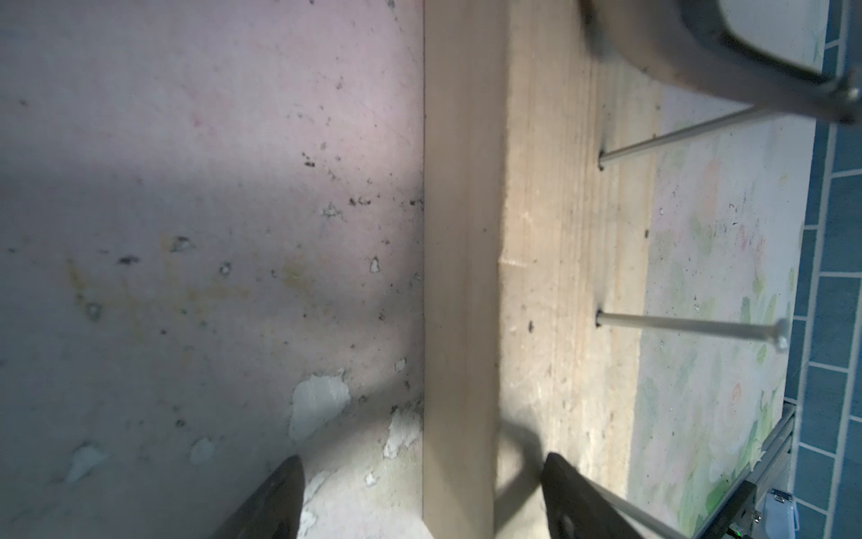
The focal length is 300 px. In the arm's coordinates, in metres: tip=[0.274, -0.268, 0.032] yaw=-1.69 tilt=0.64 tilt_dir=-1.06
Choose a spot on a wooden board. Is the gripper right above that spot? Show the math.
Wooden board: at (537, 240)
Going straight down, the gripper lands at: (392, 427)
Gap right in the picture ~ 0.028 m
Gap up in the picture ~ 0.064 m
Picture right, in the arm's axes = (cos(yaw), sin(yaw)) = (cos(-1.69), sin(-1.69)) = (-0.119, -0.993)
Picture up, in the arm's axes = (-sin(yaw), cos(yaw)) = (0.993, -0.119)
Move = gap right * picture right + gap up * picture up = 0.028 * (-0.119, -0.993) + 0.064 * (0.993, -0.119) = (0.060, -0.035) m
Target = tip + move = (0.274, -0.268) + (0.060, -0.035) = (0.334, -0.303) m
Distance to move = sqrt(0.060**2 + (-0.035)**2) = 0.069 m
Lined up (within 0.02 m)? 0.069 >= 0.02, so no
